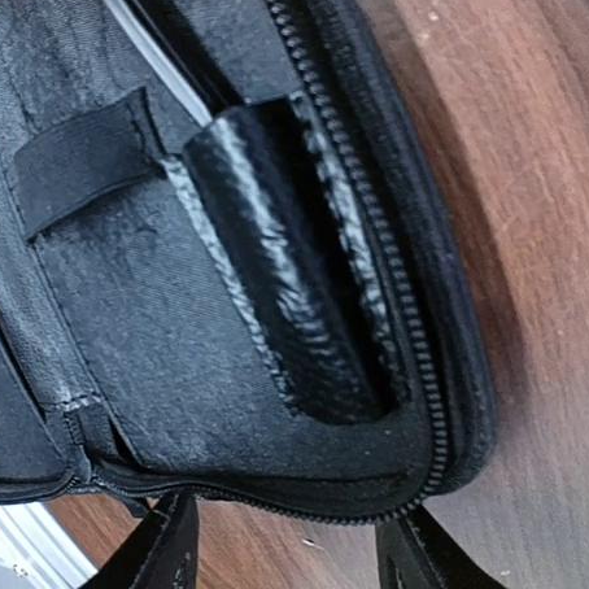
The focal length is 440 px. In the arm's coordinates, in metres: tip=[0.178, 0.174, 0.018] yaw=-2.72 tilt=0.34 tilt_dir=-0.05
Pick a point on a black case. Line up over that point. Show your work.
Black case: pixel (225, 310)
Spot straight below the gripper: (286, 510)
Error right in the image ≈ -0.012 m
Error up in the image ≈ 0.048 m
Image right, in the arm's axes = (cos(yaw), sin(yaw)) = (cos(-2.72), sin(-2.72)) = (-0.912, -0.409)
Image up, in the arm's axes = (-sin(yaw), cos(yaw)) = (0.409, -0.912)
Move = error right × image right + error up × image up = -0.012 × (-0.912, -0.409) + 0.048 × (0.409, -0.912) = (0.031, -0.039) m
Target = tip + move = (0.178, 0.174) + (0.031, -0.039) = (0.209, 0.135) m
Distance to move = √(0.031² + (-0.039)²) = 0.050 m
Lined up before the move (within 0.02 m)? 0.050 ≥ 0.02, so no
